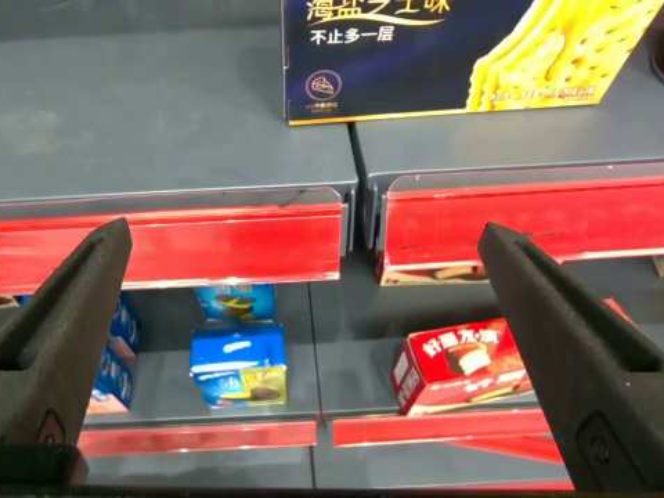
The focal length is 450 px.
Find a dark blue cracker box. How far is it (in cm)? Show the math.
Position in the image: (237, 358)
Opposite edges: (190, 371), (285, 363)
Apparent size = √((285 - 190)² + (371 - 363)²) = 95 px
True size ≈ 9.5 cm
Distance = focal length × true size / apparent size = 450 × 9.5 / 95 = 45.0 cm
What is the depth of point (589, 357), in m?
0.08
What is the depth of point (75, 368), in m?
0.09
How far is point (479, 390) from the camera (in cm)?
49.2
